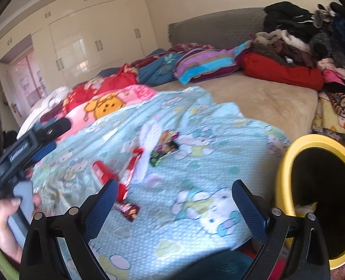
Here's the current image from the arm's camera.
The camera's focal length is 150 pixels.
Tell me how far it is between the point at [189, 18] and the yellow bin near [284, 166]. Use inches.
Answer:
94.8 inches
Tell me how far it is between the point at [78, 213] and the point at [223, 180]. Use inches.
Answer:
9.0 inches
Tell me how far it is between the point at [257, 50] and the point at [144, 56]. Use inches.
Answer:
102.1 inches
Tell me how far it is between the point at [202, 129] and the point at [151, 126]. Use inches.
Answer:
5.1 inches
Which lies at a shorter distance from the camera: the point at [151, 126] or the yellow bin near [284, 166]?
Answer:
the yellow bin near [284, 166]
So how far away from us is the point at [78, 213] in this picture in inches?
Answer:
2.4 inches
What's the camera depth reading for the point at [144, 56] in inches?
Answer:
102.6 inches
